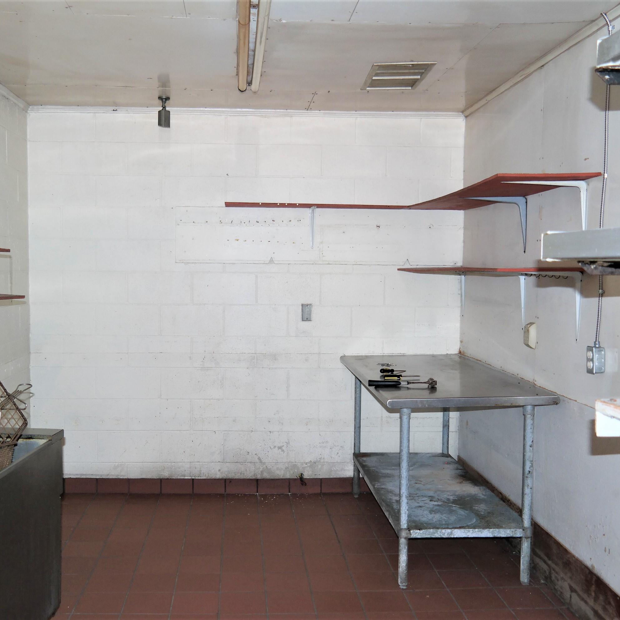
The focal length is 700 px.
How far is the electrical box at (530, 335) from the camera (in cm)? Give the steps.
Edges: (530, 322), (530, 348)
Actual size ≈ 12.9 cm
Size in pixels = 348 − 322 = 26 px
Depth = focal length × actual size / size in pixels = 700 × 12.9 / 26 = 347.3 cm
